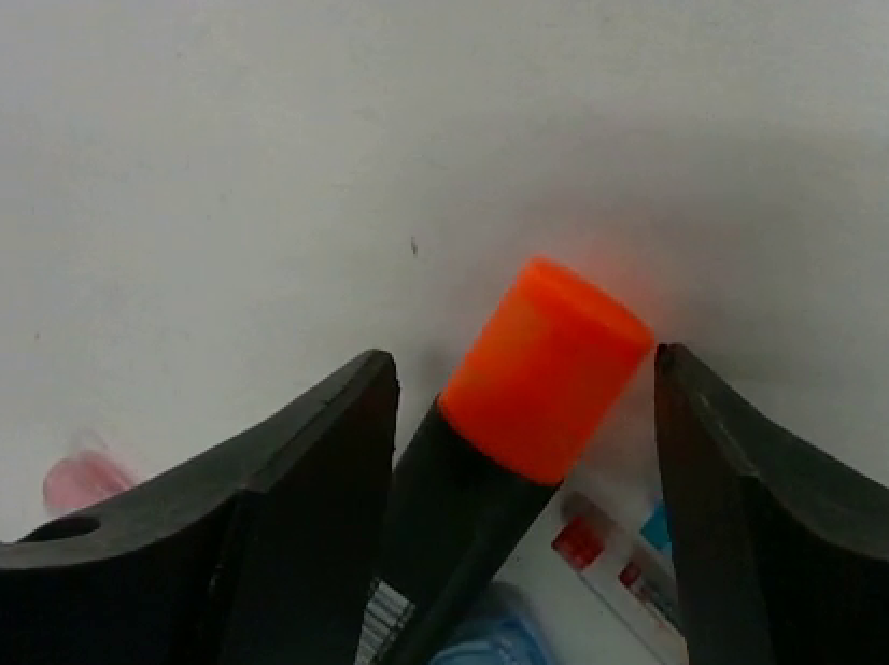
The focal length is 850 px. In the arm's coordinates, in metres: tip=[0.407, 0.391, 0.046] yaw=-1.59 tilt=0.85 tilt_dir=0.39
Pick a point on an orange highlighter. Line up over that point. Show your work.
Orange highlighter: at (558, 351)
Where the gripper would land: (525, 365)
Error right in the image ≈ 0.008 m
Error up in the image ≈ 0.004 m
Image right, in the arm's axes = (cos(yaw), sin(yaw)) = (cos(-1.59), sin(-1.59)) = (-0.019, -1.000)
Image up, in the arm's axes = (-sin(yaw), cos(yaw)) = (1.000, -0.019)
Move = error right × image right + error up × image up = 0.008 × (-0.019, -1.000) + 0.004 × (1.000, -0.019) = (0.004, -0.008) m
Goal = tip + move = (0.407, 0.391) + (0.004, -0.008) = (0.411, 0.383) m
Length of the move = √(0.004² + (-0.008)²) = 0.009 m
Lined up before moving (within 0.02 m)? 0.009 < 0.02, so yes
